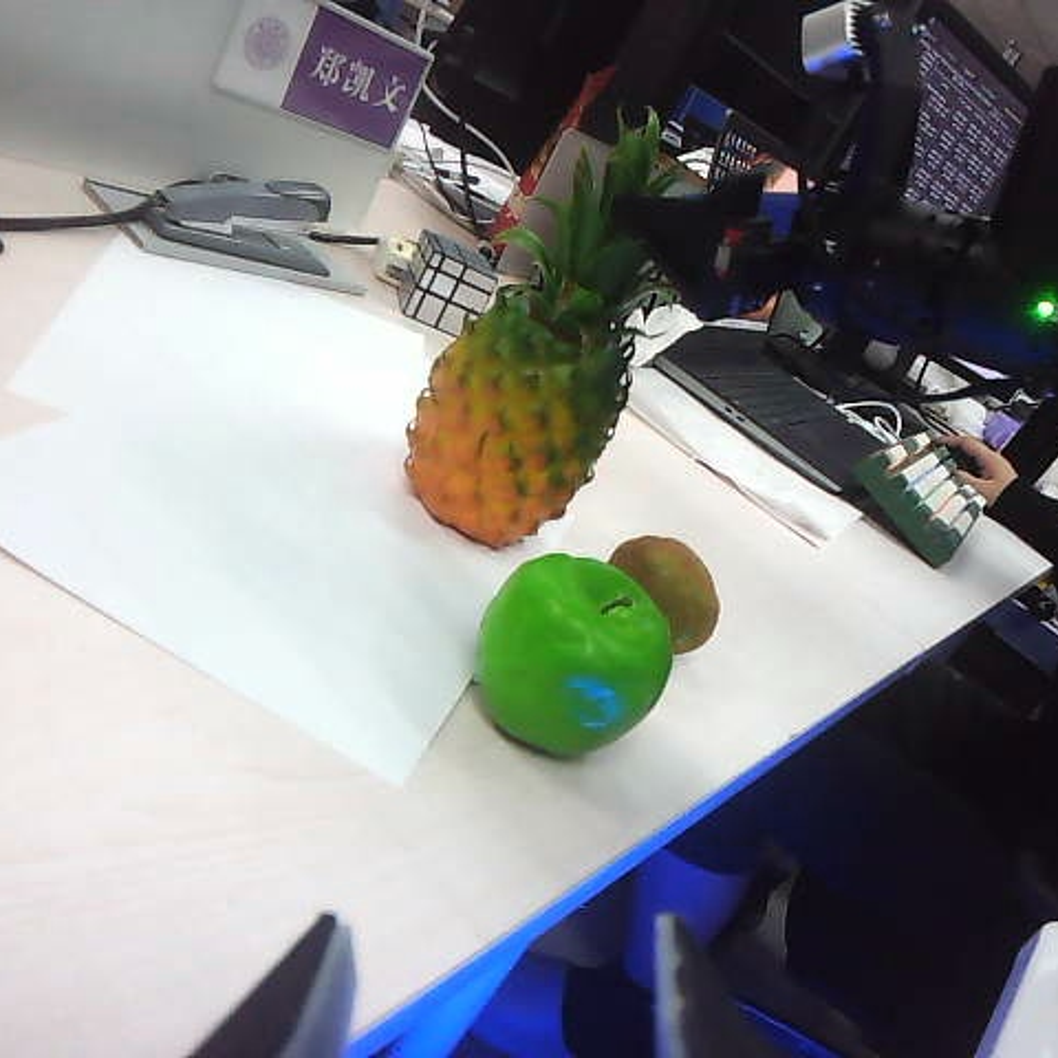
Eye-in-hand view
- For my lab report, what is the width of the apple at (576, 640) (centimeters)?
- 7.5 cm
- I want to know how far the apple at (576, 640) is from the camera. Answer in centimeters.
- 38.1 cm
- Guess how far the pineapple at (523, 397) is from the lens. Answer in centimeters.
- 49.7 cm
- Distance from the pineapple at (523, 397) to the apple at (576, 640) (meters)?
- 0.161 m
